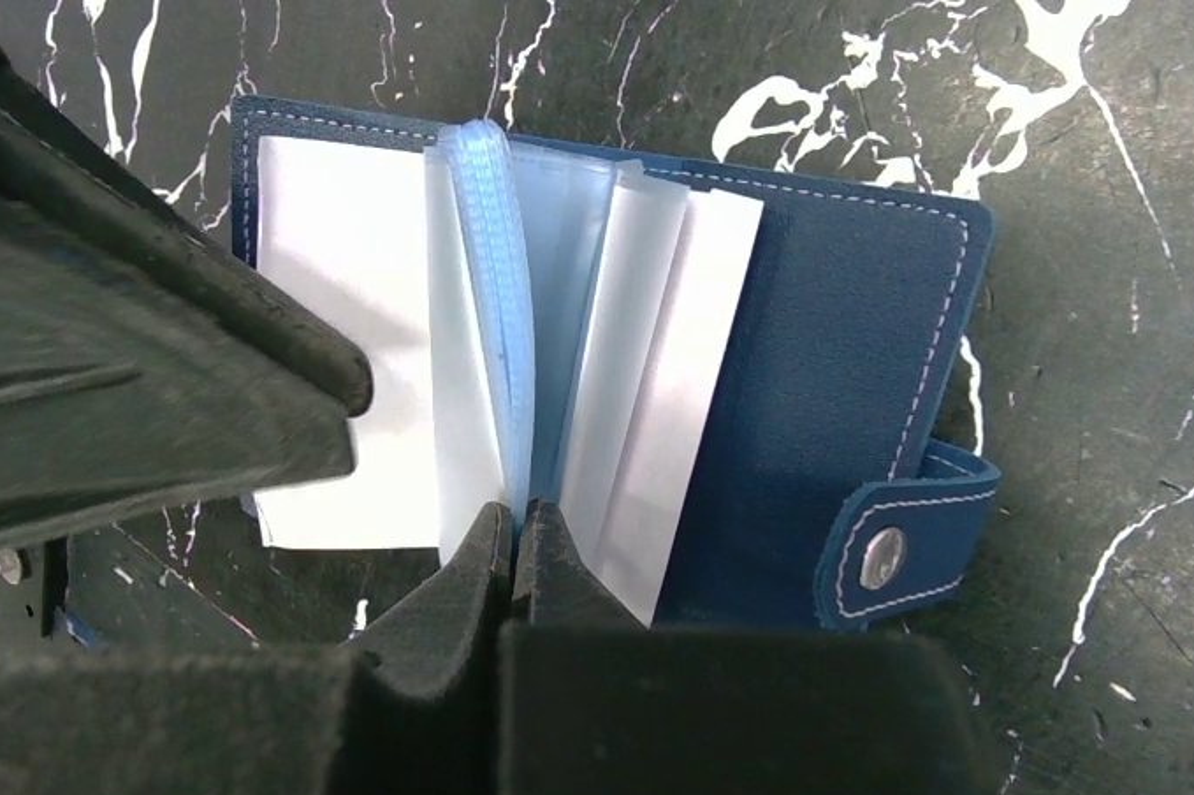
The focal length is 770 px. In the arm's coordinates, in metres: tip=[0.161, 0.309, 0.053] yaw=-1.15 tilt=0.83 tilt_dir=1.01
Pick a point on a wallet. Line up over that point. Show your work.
Wallet: at (655, 329)
Going straight down, the gripper lands at: (611, 472)
Gap right in the image ≈ 0.023 m
Gap up in the image ≈ 0.038 m
Image right, in the arm's axes = (cos(yaw), sin(yaw)) = (cos(-1.15), sin(-1.15)) = (0.408, -0.913)
Image up, in the arm's axes = (-sin(yaw), cos(yaw)) = (0.913, 0.408)
Move = gap right · image right + gap up · image up = 0.023 · (0.408, -0.913) + 0.038 · (0.913, 0.408) = (0.044, -0.005) m
Goal = tip + move = (0.161, 0.309) + (0.044, -0.005) = (0.205, 0.304) m
Length of the move = √(0.044² + (-0.005)²) = 0.044 m
Lined up before moving (within 0.02 m)? 0.044 ≥ 0.02, so no
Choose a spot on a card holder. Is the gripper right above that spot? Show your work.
Card holder: at (825, 440)
Going straight down, the gripper lands at: (611, 472)
Gap right in the image ≈ 0.052 m
Gap up in the image ≈ 0.017 m
Image right, in the arm's axes = (cos(yaw), sin(yaw)) = (cos(-1.15), sin(-1.15)) = (0.408, -0.913)
Image up, in the arm's axes = (-sin(yaw), cos(yaw)) = (0.913, 0.408)
Move = gap right · image right + gap up · image up = 0.052 · (0.408, -0.913) + 0.017 · (0.913, 0.408) = (0.037, -0.041) m
Goal = tip + move = (0.161, 0.309) + (0.037, -0.041) = (0.198, 0.268) m
Length of the move = √(0.037² + (-0.041)²) = 0.055 m
Lined up (within 0.02 m)? 0.055 ≥ 0.02, so no
